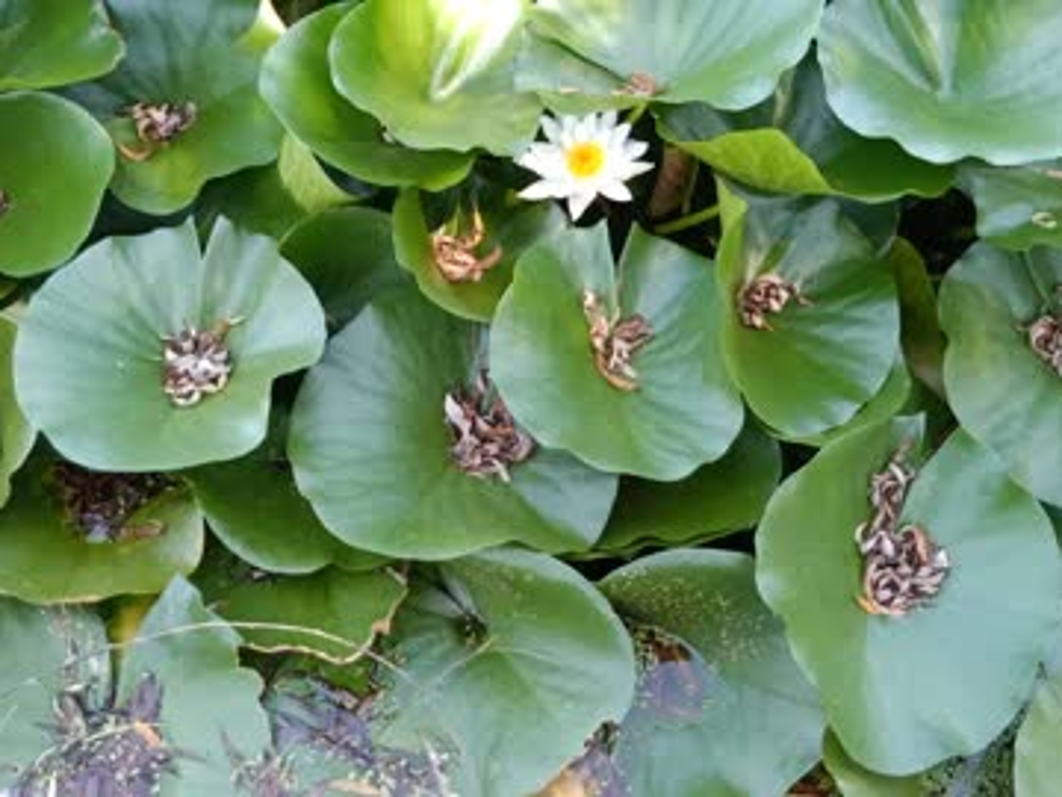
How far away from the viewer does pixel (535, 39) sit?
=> 136.6 cm.
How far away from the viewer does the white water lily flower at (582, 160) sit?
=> 137.8 cm.
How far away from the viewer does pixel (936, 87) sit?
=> 138.0 cm.
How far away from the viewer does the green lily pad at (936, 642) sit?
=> 130.6 cm.
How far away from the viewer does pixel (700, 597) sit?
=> 134.0 cm.
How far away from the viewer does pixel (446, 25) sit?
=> 139.8 cm.
